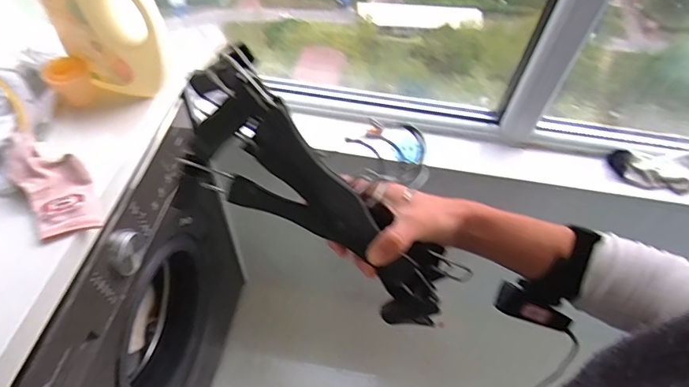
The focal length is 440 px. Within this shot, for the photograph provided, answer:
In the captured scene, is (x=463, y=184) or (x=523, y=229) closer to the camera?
(x=523, y=229)

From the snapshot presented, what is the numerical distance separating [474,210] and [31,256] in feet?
1.614

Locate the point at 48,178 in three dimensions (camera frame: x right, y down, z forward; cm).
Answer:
(-37.6, -1.9, 55.8)

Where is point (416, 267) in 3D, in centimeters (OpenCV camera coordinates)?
(6.5, 6.7, 40.0)

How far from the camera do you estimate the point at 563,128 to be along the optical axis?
0.898 meters

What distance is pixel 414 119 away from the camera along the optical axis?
2.978 ft

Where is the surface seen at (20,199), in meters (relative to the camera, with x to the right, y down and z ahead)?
(-0.397, 0.008, 0.536)

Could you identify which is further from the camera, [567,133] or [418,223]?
[567,133]

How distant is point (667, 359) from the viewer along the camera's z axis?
10.69 inches

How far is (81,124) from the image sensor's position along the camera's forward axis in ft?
2.403

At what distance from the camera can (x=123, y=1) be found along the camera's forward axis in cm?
56.4

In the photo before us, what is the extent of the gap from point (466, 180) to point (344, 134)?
10.27 inches

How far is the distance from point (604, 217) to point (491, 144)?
0.261 meters

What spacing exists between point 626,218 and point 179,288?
1.028m

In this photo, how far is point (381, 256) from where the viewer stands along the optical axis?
0.367 meters

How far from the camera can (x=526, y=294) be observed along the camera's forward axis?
1.431ft

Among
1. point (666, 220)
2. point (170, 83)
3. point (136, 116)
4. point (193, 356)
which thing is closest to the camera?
point (170, 83)

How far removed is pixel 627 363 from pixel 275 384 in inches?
46.71

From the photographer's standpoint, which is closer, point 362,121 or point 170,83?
point 170,83

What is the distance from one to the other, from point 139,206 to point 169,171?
0.073 m

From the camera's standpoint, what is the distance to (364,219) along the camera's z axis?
367 millimetres

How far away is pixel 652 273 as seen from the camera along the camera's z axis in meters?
0.380

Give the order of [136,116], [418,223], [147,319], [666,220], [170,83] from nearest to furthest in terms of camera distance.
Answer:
[418,223]
[170,83]
[136,116]
[666,220]
[147,319]
